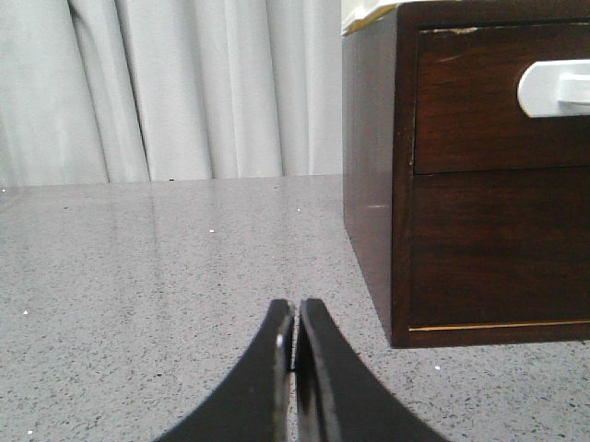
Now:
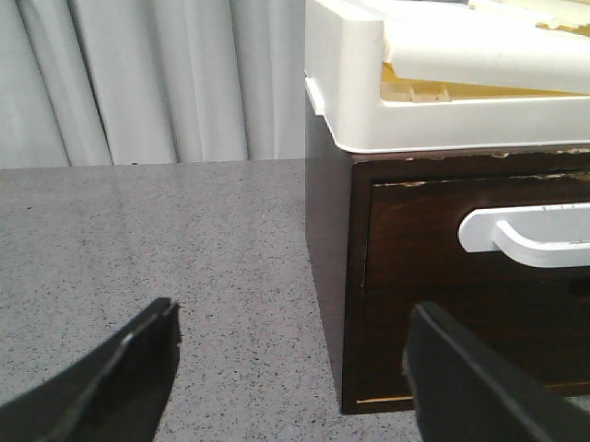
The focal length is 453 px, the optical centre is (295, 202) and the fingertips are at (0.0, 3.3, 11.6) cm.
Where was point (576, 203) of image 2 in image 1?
out of view
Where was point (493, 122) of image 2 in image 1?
out of view
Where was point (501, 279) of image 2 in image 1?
[573, 159]
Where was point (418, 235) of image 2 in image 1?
[472, 97]
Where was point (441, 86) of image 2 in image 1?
out of view
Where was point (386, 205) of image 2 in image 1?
[435, 57]
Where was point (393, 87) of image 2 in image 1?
out of view
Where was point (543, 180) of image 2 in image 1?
out of view
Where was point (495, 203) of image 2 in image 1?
[557, 54]
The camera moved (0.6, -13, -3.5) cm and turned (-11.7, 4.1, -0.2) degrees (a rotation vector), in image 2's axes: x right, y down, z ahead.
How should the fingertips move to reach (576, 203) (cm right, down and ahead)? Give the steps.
Match in image 1: out of view, so can't triangulate
Estimated depth ~ 27.7 cm
Right of the camera ~ 16.9 cm
Down from the camera ~ 0.1 cm
Offset = (right, down, depth) - fingertips = (16.9, 0.1, 27.7) - (0.0, 3.3, 11.6) = (16.9, -3.2, 16.1) cm
Would closing now pinch that exact spot? no
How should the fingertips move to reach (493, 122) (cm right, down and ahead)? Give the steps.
Match in image 1: out of view, so can't triangulate
Estimated depth ~ 25.9 cm
Right of the camera = (x - centre x) * depth / focal length = (493 - 295) * 25.9 / 453 = 11.3 cm
Down from the camera = (y - centre y) * depth / focal length = (122 - 202) * 25.9 / 453 = -4.6 cm
Offset = (right, down, depth) - fingertips = (11.3, -4.6, 25.9) - (0.0, 3.3, 11.6) = (11.3, -7.9, 14.3) cm
Would closing now pinch that exact spot? no
